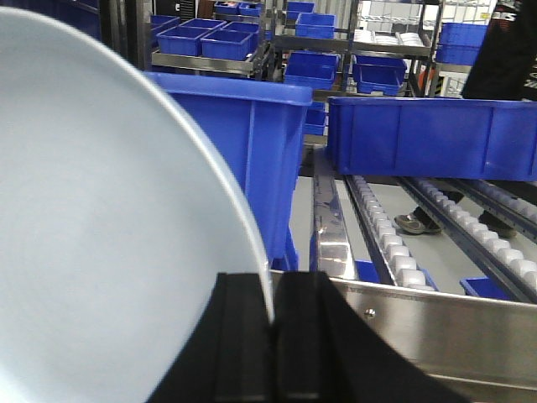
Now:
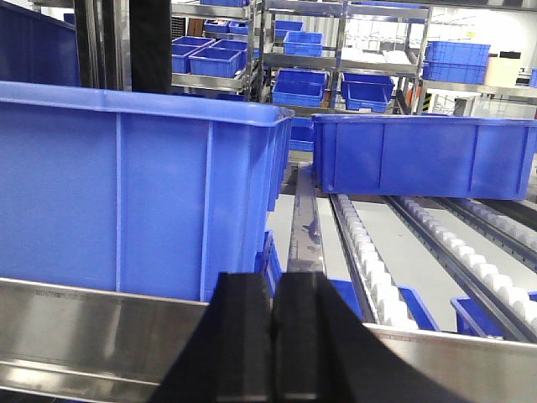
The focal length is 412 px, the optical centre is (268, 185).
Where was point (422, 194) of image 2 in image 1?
[436, 175]
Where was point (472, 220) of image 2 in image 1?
[485, 201]
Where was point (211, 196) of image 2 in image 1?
[251, 171]
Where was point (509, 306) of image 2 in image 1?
[521, 278]
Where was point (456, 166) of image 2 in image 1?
[470, 148]
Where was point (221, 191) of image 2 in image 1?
[260, 166]
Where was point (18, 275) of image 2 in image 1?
hidden
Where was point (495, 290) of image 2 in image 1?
[507, 263]
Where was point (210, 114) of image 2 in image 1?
[252, 94]
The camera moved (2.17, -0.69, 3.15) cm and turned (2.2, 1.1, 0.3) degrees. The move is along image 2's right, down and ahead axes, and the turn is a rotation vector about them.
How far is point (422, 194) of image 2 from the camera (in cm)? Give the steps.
In image 1: (436, 175)
Lens distortion: small
With the camera's turn undone = (436, 175) rotated by (-2.2, -1.1, -0.3) degrees = (427, 190)
Shift in x = 427 - 422 = 5 px, too small to triangulate
Estimated depth ~ 91.5 cm
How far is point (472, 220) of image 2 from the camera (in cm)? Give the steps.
In image 1: (485, 201)
Lens distortion: small
With the camera's turn undone = (485, 201) rotated by (-2.2, -1.1, -0.3) degrees = (476, 216)
Shift in x = 476 - 472 = 4 px, too small to triangulate
Estimated depth ~ 86.8 cm
